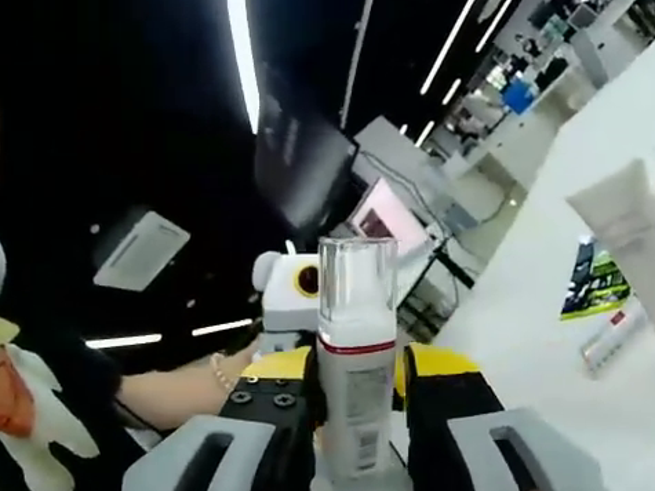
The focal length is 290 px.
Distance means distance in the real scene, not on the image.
The vector from point x=526, y=244 to point x=355, y=385 has a length of 61 cm.
Relative to the camera, point x=559, y=68 sits at a depth of 147 cm.
The picture puts point x=355, y=385 at a depth of 10 cm.
From point x=479, y=324 to point x=559, y=68 it is 243 cm.
In the comparison between point x=244, y=86 and point x=526, y=244, the closer to the camera is point x=526, y=244.
The depth of point x=243, y=419 is 7 cm.
Checking point x=350, y=381 against point x=479, y=324, the farther from the camera turns out to be point x=479, y=324.
